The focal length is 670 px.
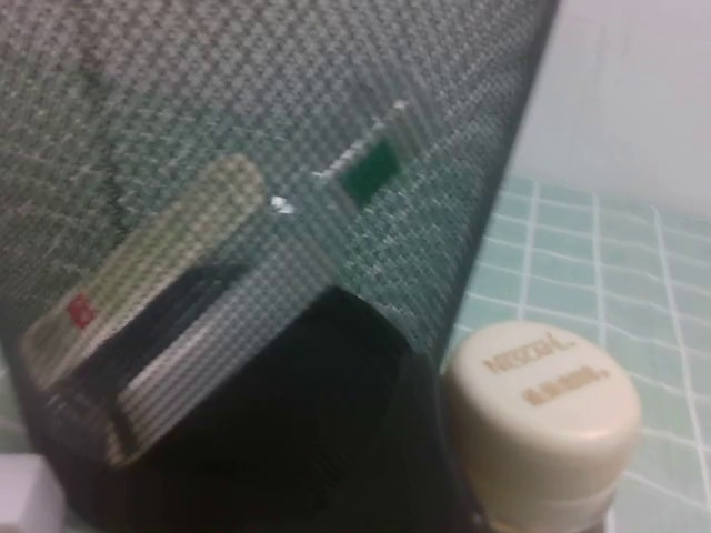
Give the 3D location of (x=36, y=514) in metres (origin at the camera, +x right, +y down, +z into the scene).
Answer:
(-0.126, 0.093, 0.269)

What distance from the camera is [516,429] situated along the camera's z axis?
0.12 metres

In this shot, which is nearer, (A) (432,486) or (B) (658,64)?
(A) (432,486)

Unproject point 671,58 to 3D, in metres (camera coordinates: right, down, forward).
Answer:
(0.235, -0.165, 0.503)

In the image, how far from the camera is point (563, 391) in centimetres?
13.2

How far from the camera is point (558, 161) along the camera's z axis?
572mm

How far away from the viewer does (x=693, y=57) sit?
497 mm

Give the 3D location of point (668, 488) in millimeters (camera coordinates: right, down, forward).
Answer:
(151, 99, 327)

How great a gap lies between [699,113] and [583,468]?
47.9 centimetres

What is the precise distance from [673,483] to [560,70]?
33.3cm

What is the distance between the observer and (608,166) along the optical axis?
56.1 cm

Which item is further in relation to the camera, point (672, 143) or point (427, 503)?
point (672, 143)

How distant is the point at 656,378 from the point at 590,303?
7.6cm

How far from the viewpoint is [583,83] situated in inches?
20.97

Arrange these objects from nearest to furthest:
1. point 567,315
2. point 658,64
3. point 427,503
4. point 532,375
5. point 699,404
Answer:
point 427,503
point 532,375
point 699,404
point 567,315
point 658,64

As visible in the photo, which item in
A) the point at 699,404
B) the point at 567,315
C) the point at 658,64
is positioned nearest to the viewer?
the point at 699,404

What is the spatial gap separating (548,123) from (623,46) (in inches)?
3.13

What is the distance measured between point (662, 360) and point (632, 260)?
121mm

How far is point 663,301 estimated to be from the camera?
466mm

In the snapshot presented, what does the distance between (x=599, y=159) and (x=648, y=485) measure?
31.3 cm

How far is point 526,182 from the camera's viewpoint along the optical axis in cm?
61.1

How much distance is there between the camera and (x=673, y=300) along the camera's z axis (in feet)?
1.54

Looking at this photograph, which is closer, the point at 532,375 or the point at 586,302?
the point at 532,375
